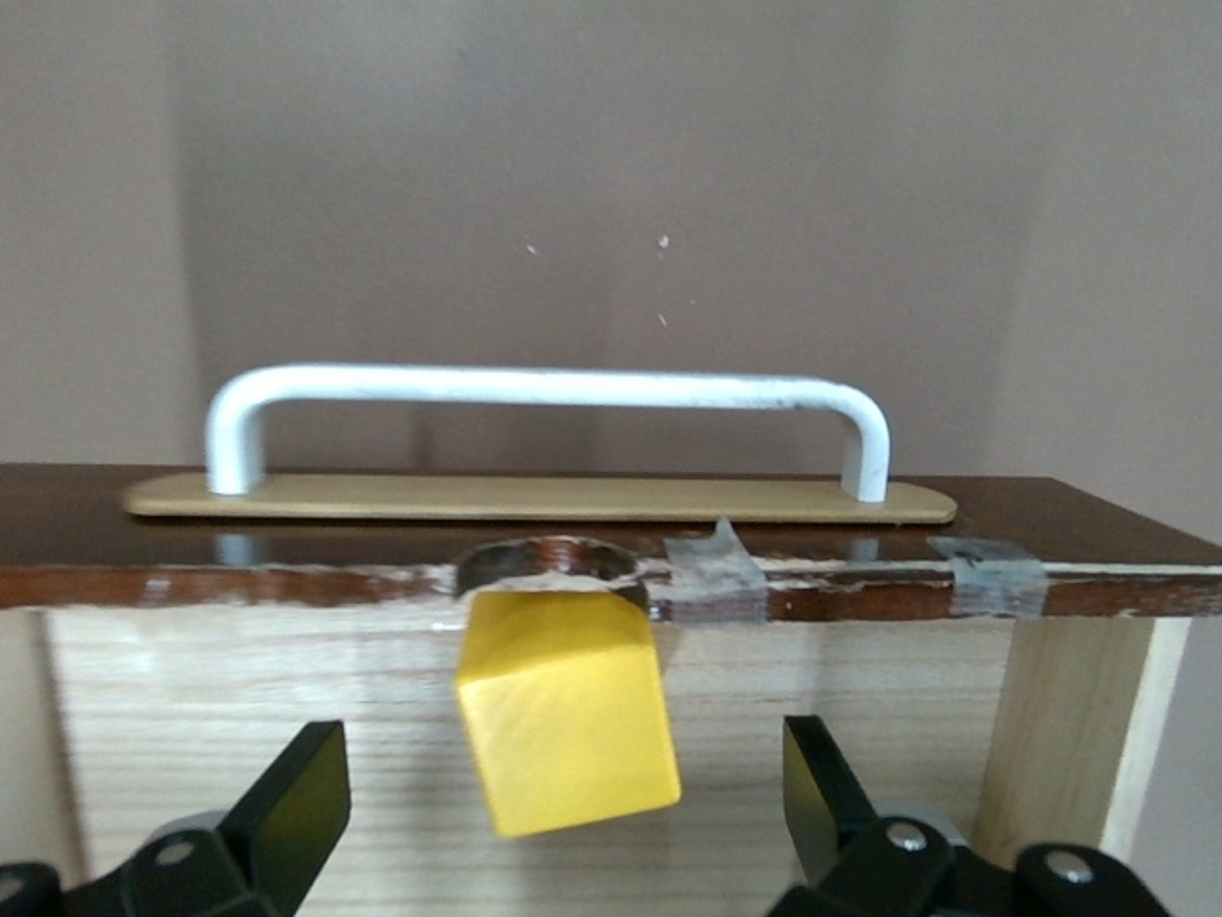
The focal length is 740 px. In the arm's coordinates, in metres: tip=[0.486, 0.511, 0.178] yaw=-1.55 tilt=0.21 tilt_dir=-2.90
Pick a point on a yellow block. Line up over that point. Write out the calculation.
Yellow block: pixel (562, 702)
Where the gripper would land: (567, 707)
Error right in the image ~ -0.001 m
Error up in the image ~ 0.001 m
Image right, in the arm's axes = (cos(yaw), sin(yaw)) = (cos(-1.55), sin(-1.55)) = (0.021, -1.000)
Image up, in the arm's axes = (-sin(yaw), cos(yaw)) = (1.000, 0.021)
Move = error right * image right + error up * image up = -0.001 * (0.021, -1.000) + 0.001 * (1.000, 0.021) = (0.001, 0.001) m
Target = tip + move = (0.486, 0.511) + (0.001, 0.001) = (0.487, 0.512) m
Length of the move = sqrt(0.001**2 + 0.001**2) = 0.001 m
Lined up before the move (within 0.02 m)? 0.001 < 0.02, so yes
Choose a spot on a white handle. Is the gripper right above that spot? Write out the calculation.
White handle: pixel (235, 434)
Where the gripper would land: (567, 707)
Error right in the image ~ -0.074 m
Error up in the image ~ 0.062 m
Image right, in the arm's axes = (cos(yaw), sin(yaw)) = (cos(-1.55), sin(-1.55)) = (0.021, -1.000)
Image up, in the arm's axes = (-sin(yaw), cos(yaw)) = (1.000, 0.021)
Move = error right * image right + error up * image up = -0.074 * (0.021, -1.000) + 0.062 * (1.000, 0.021) = (0.060, 0.075) m
Target = tip + move = (0.486, 0.511) + (0.060, 0.075) = (0.546, 0.586) m
Length of the move = sqrt(0.060**2 + 0.075**2) = 0.096 m
Lined up (within 0.02 m)? 0.096 >= 0.02, so no
